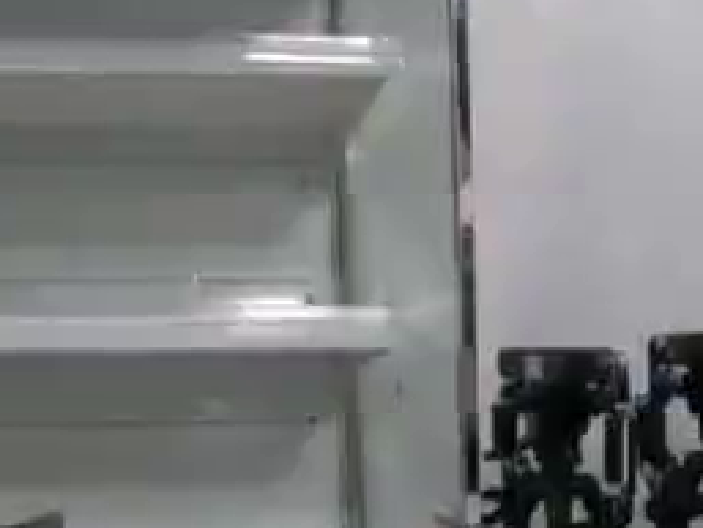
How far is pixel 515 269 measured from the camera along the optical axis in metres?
1.785

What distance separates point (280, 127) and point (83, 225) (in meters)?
0.356

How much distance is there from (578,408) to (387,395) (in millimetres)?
253

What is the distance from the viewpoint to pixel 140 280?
144.9cm

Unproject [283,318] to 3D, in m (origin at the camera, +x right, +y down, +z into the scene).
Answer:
(-0.089, 0.069, 1.134)

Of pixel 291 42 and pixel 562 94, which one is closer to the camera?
pixel 291 42

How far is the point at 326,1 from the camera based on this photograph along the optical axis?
1.639 metres

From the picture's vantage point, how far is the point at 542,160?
72.38 inches

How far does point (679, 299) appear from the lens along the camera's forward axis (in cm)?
188.8

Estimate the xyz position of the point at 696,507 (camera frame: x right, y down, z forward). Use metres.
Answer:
(0.467, 0.339, 1.327)

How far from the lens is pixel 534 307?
1.786 m

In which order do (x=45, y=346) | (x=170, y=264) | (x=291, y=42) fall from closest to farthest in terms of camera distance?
(x=45, y=346), (x=291, y=42), (x=170, y=264)

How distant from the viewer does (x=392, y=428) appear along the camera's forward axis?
50.01 inches

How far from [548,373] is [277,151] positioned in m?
0.570

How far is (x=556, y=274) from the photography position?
1.812 m

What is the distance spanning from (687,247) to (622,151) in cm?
22.8

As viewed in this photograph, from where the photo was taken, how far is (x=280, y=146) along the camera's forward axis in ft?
5.029

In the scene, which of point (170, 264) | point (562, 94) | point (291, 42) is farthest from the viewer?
point (562, 94)

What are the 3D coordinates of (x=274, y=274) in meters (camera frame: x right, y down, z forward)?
(-0.132, 0.019, 1.508)

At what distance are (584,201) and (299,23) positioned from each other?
65.5cm

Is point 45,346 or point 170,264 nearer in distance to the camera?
point 45,346

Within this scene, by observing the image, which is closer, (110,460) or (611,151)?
(110,460)

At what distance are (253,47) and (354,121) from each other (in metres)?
0.279
